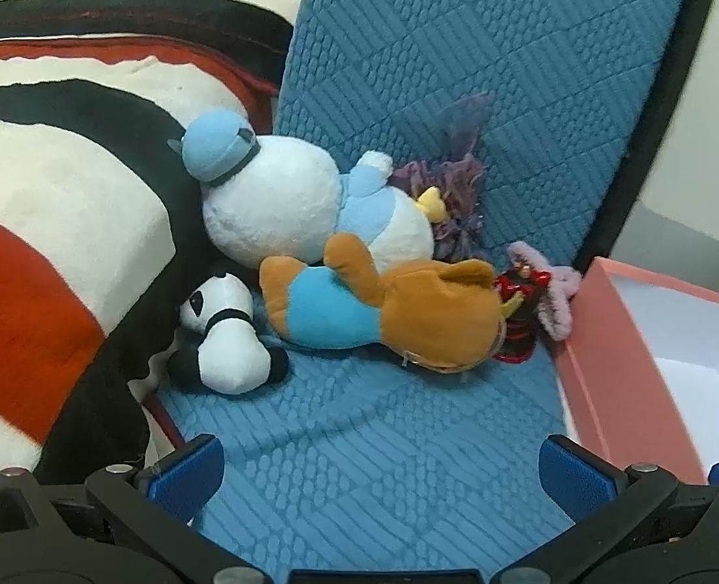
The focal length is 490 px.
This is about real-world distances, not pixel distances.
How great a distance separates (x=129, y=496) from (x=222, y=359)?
29.5cm

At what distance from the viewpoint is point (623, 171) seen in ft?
1.47

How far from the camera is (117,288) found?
12.10 inches

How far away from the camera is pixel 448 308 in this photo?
388mm

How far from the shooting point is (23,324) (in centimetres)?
22.8

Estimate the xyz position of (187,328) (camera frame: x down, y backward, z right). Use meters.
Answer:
(0.030, -0.412, -0.151)

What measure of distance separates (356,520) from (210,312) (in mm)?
204

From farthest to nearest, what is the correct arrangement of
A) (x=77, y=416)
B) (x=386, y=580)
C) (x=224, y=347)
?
(x=224, y=347) > (x=77, y=416) > (x=386, y=580)

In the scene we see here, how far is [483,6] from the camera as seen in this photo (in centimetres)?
42.4

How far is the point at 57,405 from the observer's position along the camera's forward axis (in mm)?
224

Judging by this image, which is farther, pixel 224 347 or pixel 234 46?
pixel 234 46

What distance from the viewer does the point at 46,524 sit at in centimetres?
6.7

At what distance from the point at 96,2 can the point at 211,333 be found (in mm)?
600

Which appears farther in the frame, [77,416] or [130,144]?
[130,144]

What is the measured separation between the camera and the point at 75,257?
28.0cm

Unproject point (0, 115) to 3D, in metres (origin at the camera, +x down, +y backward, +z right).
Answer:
(-0.186, -0.368, -0.359)

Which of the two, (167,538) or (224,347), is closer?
(167,538)

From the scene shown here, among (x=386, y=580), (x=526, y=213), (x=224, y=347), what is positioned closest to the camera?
(x=386, y=580)

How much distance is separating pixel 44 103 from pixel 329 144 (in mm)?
312

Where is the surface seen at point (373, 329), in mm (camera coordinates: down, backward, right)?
(31, -411, 11)

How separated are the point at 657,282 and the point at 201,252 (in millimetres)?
487

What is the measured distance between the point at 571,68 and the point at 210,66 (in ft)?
1.34

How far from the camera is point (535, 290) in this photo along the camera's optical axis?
476 mm
